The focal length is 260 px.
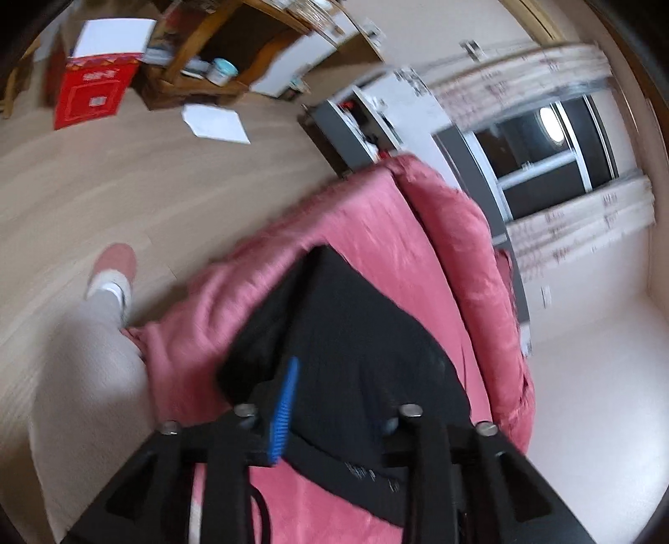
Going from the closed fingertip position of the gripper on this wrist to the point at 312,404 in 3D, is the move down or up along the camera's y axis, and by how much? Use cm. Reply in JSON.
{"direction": "down", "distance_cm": 5.4}

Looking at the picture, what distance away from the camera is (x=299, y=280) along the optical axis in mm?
244

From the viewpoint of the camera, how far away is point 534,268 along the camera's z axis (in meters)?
1.699

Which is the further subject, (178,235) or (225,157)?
(225,157)

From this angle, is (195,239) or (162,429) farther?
(195,239)

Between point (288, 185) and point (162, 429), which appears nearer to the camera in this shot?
point (162, 429)

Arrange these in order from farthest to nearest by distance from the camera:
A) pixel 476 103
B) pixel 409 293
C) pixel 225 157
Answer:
pixel 476 103 → pixel 225 157 → pixel 409 293

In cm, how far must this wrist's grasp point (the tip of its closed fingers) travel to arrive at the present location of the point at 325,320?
10.0

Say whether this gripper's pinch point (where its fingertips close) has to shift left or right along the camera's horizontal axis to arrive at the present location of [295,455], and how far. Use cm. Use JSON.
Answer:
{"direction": "left", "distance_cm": 2.5}

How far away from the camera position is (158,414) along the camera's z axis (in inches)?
5.08

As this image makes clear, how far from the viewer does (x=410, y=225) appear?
0.668m

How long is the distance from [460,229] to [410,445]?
0.788 m

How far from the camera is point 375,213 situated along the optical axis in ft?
1.670

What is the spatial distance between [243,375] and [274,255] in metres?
0.163

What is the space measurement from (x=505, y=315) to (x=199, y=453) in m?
1.044

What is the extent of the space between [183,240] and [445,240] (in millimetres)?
797

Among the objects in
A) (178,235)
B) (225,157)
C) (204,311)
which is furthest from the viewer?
(225,157)

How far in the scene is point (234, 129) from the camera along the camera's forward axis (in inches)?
37.55

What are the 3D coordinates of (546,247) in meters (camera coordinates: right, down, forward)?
(1.830, -0.368, 1.552)

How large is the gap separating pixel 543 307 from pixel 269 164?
8.661ft

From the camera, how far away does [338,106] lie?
1373 millimetres

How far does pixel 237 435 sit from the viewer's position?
65mm

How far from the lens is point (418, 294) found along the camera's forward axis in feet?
1.701

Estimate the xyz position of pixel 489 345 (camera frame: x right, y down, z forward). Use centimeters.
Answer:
(61.0, 20.5, 82.1)

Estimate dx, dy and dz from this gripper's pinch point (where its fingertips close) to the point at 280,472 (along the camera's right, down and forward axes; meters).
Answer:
(-0.035, 0.099, 0.024)

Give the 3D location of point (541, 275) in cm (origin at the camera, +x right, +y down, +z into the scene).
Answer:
(189.9, -14.5, 170.7)

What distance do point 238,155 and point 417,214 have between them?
0.767 m
